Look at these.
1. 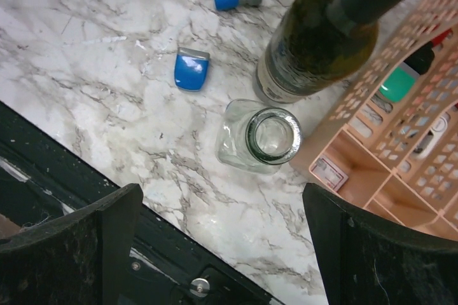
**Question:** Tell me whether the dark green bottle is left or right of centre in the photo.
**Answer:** right

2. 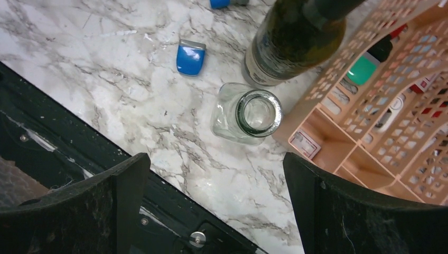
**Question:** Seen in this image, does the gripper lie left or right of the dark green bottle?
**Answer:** left

